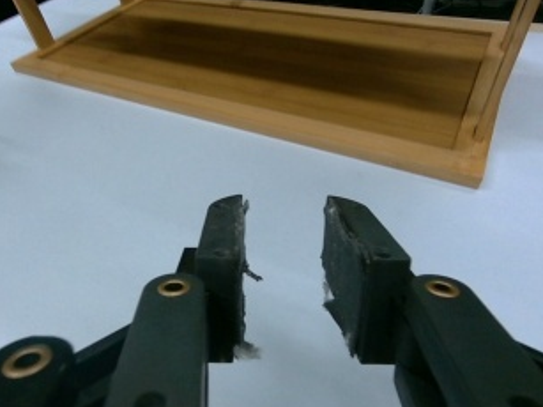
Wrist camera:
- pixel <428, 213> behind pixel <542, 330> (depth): 2.0 inches.
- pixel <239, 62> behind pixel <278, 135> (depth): 3.1 inches.
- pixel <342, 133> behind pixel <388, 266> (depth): 7.8 inches.
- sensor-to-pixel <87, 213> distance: 9.7 inches.
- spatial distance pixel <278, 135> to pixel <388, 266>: 8.7 inches.
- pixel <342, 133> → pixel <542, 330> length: 6.3 inches.
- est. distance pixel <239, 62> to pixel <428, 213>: 9.1 inches.
